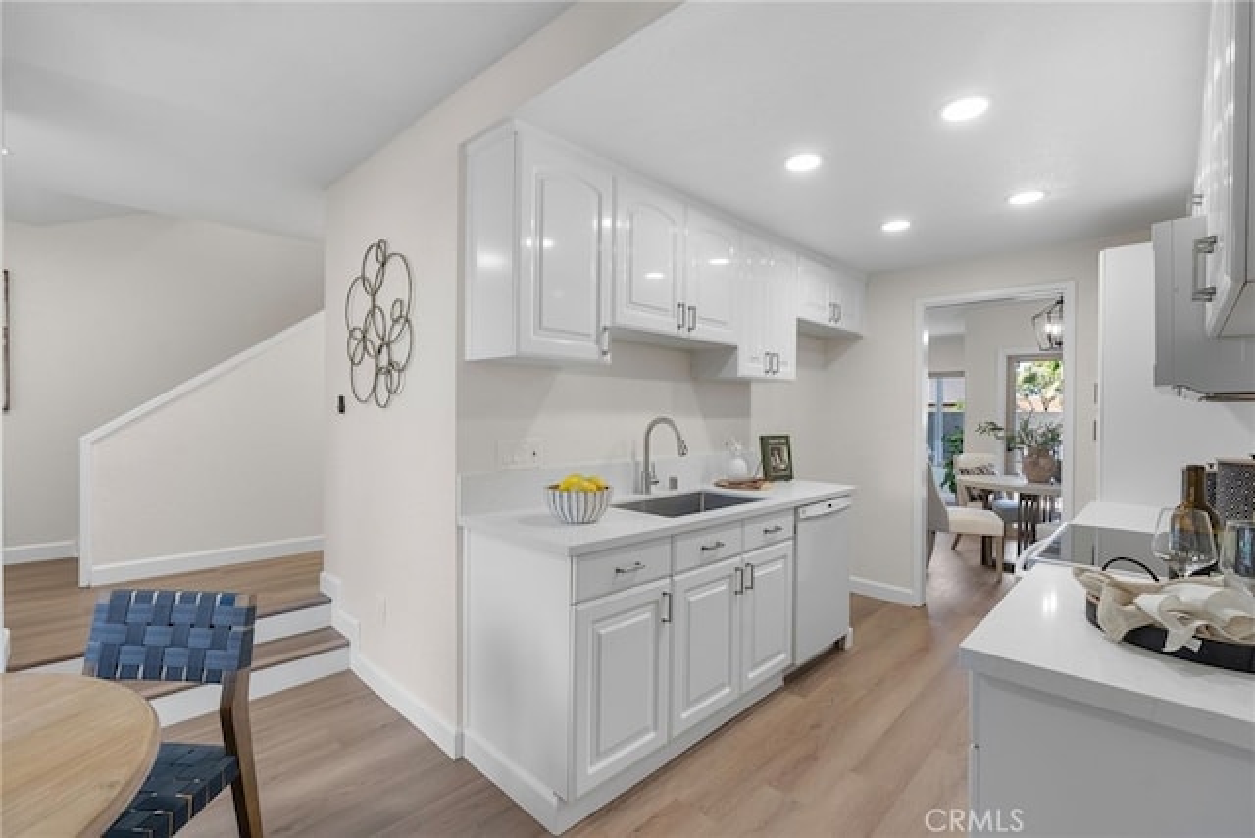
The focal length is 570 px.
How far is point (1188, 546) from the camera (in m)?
1.34
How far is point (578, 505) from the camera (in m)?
2.05
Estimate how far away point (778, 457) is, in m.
3.48
